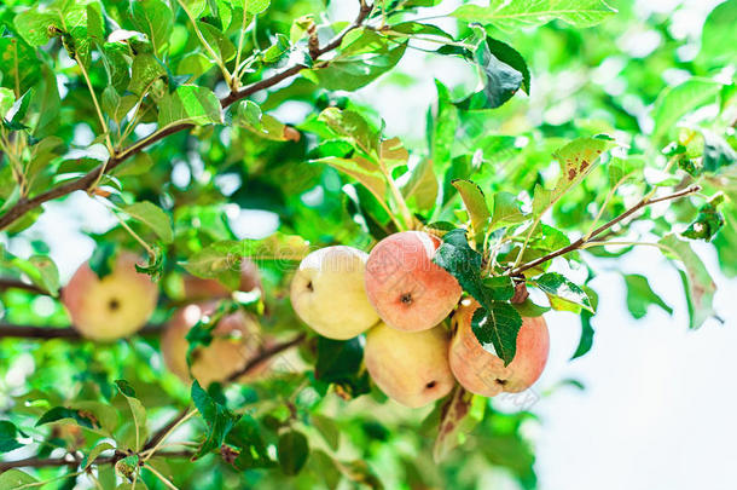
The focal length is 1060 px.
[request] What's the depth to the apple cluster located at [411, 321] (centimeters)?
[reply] approximately 65.6 cm
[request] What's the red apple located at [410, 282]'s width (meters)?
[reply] approximately 0.061 m
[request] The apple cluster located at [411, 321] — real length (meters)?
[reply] approximately 0.169 m
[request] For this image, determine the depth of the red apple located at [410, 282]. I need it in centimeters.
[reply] approximately 63.9 cm
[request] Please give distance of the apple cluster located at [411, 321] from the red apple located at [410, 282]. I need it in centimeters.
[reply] approximately 2.9 cm
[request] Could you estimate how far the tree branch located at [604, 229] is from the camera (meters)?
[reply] approximately 0.627 m
